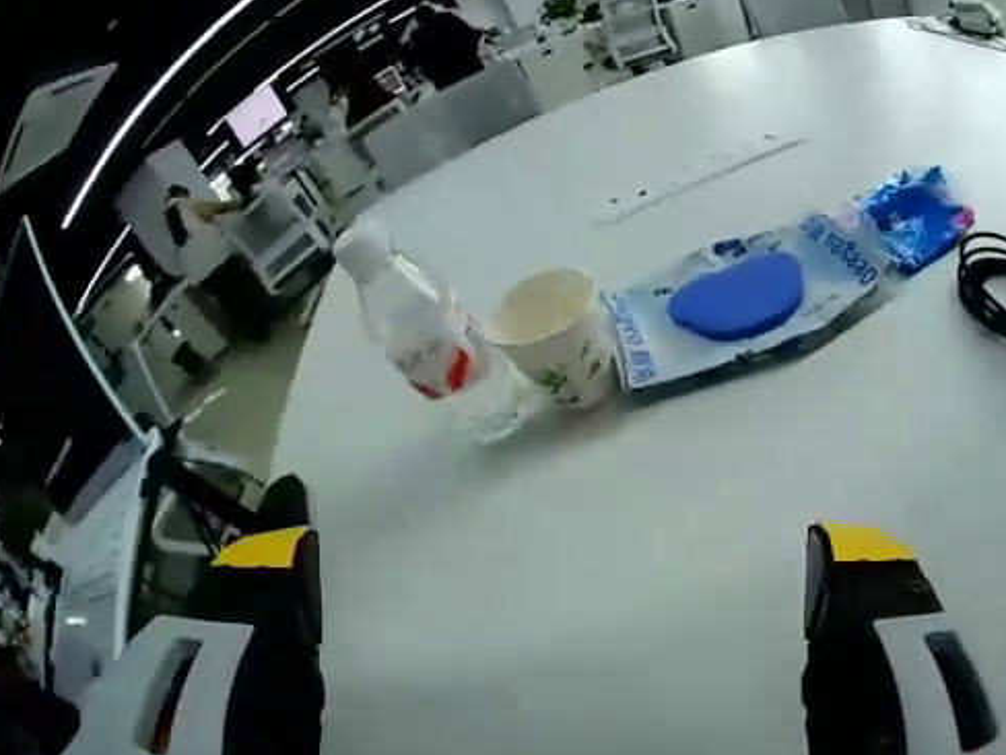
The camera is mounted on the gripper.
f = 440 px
- Can you estimate how long the paper cup seen at (555, 339) is?
- 10 cm
- how far the white table seen at (572, 615) from the white strip seen at (699, 180)
- 44 cm
- Measure the straight-line distance from the smaller blue packet seen at (910, 213) to the paper cup seen at (555, 339).
- 33 cm
- Does the paper cup seen at (555, 339) measure less than 9 cm from side to side? Write 1 for yes and 0 for no.
- 1
